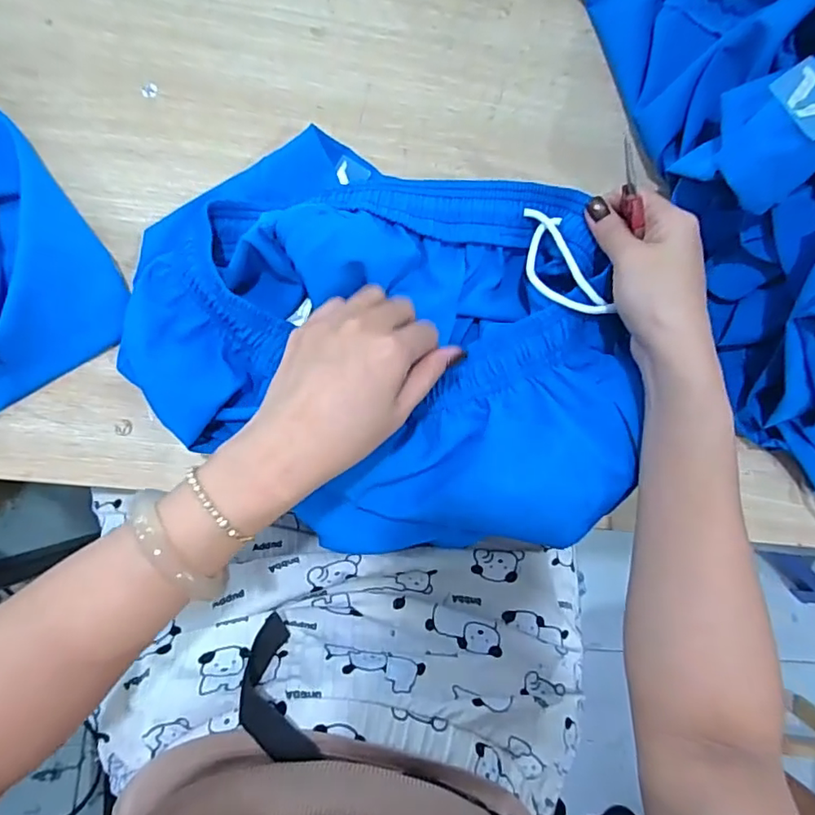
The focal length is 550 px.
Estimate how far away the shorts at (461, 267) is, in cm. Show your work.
Edges: (117, 365), (637, 369)
Actual span ≈ 35.2 cm
Apparent span = √((637 - 117)² + (369 - 365)²) = 520 px
Depth = focal length × actual span / apparent span = 550 × 35.2 / 520 = 37.2 cm
